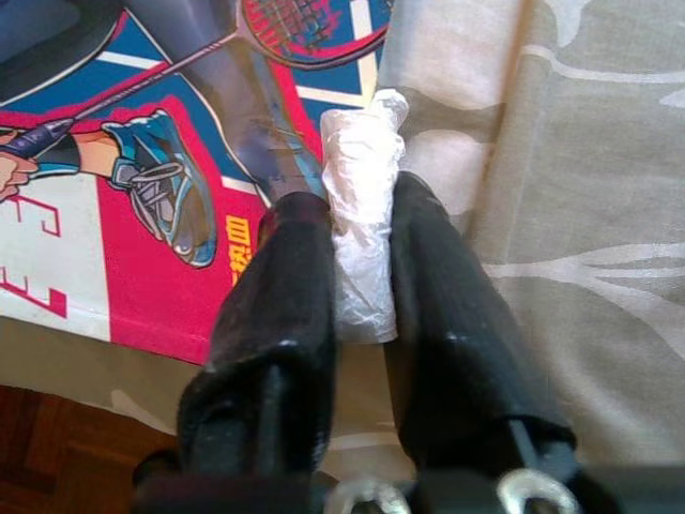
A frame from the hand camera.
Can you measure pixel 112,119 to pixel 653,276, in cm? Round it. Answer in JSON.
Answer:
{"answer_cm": 14}
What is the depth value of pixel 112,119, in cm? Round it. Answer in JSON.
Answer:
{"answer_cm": 11}
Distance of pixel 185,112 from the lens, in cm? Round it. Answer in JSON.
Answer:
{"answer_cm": 11}
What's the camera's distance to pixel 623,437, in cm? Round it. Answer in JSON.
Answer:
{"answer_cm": 10}
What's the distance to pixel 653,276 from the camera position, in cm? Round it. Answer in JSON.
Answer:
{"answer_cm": 11}
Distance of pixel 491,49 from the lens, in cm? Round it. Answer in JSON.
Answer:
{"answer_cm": 11}
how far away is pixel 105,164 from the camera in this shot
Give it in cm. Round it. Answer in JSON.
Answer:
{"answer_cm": 11}
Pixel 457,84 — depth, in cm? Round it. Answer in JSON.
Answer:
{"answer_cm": 11}
